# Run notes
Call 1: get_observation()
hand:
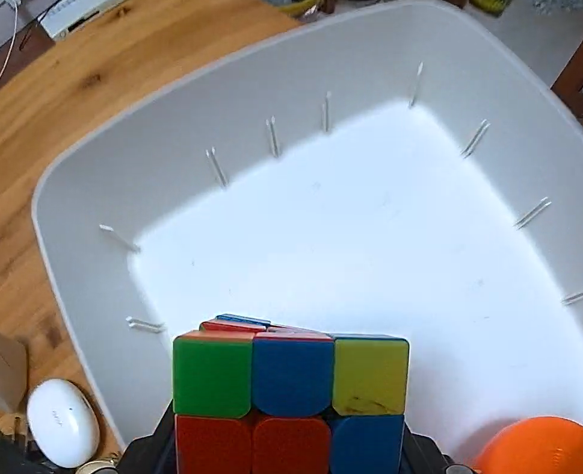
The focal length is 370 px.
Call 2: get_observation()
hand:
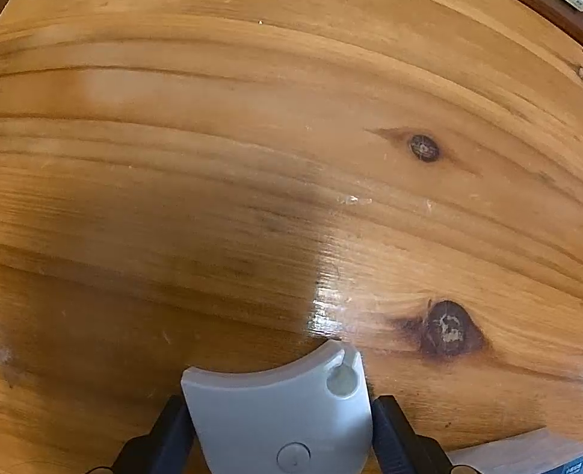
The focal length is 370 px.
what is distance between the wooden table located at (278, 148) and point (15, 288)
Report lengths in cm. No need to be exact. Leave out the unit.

10

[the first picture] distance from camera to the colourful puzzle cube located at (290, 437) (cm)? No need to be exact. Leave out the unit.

7

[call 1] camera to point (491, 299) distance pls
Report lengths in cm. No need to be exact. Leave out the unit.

19

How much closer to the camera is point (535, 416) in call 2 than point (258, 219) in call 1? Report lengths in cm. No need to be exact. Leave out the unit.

10

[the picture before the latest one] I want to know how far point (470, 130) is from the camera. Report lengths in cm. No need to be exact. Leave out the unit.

21

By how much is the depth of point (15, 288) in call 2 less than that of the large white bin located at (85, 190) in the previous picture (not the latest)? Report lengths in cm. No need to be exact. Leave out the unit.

6

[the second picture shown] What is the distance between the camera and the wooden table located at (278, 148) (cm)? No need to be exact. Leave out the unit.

12

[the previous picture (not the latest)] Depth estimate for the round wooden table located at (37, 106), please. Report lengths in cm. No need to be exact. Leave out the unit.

28

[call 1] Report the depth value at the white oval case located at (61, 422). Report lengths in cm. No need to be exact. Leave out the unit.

16

